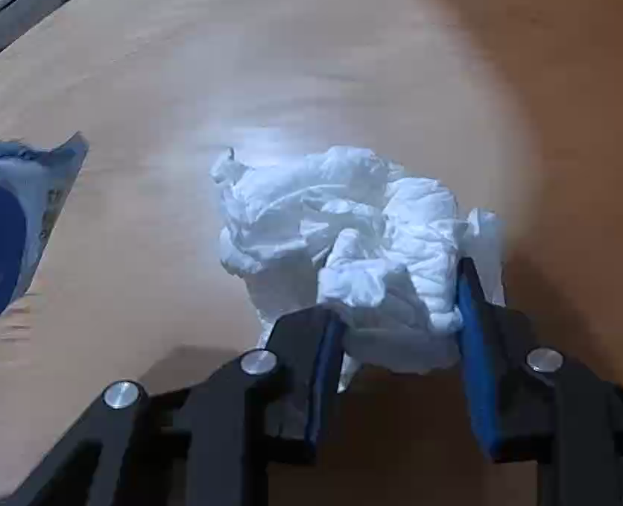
Question: How far away from the viewer does the point at (250,72) sit?
Answer: 27.4 centimetres

Question: Camera-to-point at (421,291) range?
Answer: 9.4 centimetres

Question: How much greater is the camera distance to the point at (594,93) than to the point at (211,329)?
Answer: 45.5 centimetres

Question: How far does the point at (182,189) lie from the point of view of this shot?
Answer: 24.8 centimetres

Question: Which of the point at (225,83) and the point at (554,399) is at the greater distance from the camera?
Answer: the point at (225,83)

Question: distance between the point at (225,83) and the point at (250,72)?
Answer: 1.8 centimetres

